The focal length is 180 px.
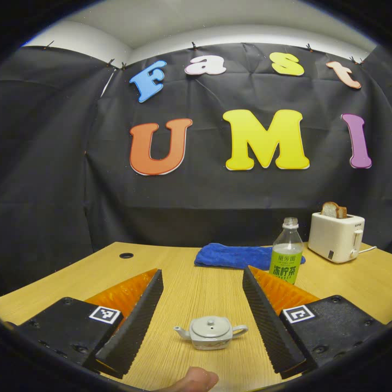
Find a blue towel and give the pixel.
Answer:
[236, 256]

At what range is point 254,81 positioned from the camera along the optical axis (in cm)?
65.5

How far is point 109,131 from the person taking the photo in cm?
79.7

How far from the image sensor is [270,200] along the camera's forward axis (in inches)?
24.45

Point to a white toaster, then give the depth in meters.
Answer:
(336, 236), 0.381 meters

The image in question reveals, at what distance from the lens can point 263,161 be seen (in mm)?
636

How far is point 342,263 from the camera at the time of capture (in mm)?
366

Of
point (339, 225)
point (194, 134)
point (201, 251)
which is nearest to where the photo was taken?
point (339, 225)

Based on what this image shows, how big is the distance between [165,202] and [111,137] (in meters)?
0.503

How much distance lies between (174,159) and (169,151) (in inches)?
2.16

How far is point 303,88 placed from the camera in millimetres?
585

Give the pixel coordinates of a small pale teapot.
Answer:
[211,333]

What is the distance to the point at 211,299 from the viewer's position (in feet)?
1.059

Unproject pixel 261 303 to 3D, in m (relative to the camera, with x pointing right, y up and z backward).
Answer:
(0.041, -0.078, -0.086)

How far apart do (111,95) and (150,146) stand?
0.554m

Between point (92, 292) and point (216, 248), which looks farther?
point (216, 248)

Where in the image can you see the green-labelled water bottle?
[286,260]

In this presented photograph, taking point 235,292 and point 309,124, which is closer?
point 235,292

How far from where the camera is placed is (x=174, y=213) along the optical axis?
70.1 centimetres

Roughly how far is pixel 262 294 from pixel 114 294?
101mm

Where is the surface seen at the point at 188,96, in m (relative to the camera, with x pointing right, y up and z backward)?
(-0.039, 0.570, -0.748)

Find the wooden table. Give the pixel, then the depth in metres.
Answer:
(191, 283), 0.399 metres
